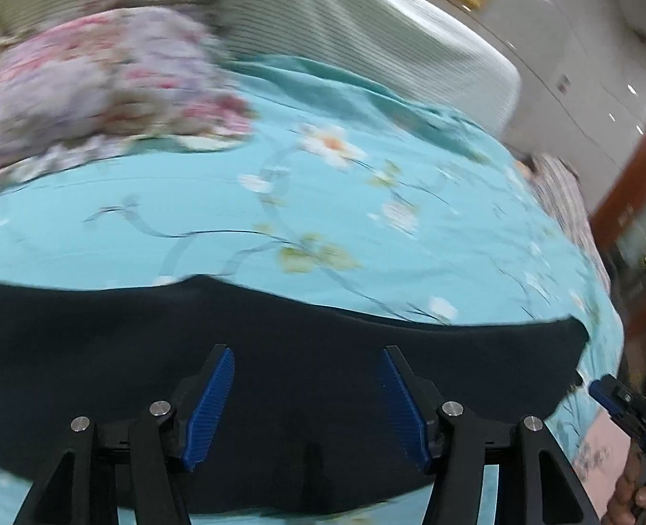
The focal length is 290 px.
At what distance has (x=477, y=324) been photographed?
279 mm

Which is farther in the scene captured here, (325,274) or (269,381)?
(325,274)

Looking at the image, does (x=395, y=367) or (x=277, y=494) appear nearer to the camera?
(x=395, y=367)

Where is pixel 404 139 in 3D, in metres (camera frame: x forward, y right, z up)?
(0.535, 0.166, 0.247)

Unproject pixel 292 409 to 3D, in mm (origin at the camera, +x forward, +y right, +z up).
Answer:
(159, -17, -88)

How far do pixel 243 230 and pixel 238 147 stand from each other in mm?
150

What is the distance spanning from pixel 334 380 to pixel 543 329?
0.284 metres

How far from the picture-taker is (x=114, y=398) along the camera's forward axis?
125 mm

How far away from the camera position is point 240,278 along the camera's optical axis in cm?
23.4

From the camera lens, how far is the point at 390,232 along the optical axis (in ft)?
1.108

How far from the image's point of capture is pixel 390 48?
1.588 feet

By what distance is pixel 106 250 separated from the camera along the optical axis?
0.662 ft

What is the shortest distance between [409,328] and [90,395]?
24.8cm

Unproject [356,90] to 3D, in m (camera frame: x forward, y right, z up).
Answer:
(0.484, 0.067, 0.326)

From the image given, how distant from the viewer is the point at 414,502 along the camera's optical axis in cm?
14.9

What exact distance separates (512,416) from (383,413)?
147 millimetres

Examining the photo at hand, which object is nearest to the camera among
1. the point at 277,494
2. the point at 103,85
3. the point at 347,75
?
the point at 277,494

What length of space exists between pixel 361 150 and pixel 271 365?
1.228 feet

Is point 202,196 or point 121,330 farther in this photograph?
point 202,196

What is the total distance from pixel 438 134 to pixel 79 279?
0.668 m

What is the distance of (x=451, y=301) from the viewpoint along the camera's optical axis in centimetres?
29.3

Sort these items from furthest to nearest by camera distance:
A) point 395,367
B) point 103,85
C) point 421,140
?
point 421,140, point 103,85, point 395,367

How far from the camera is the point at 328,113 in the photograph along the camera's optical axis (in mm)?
471
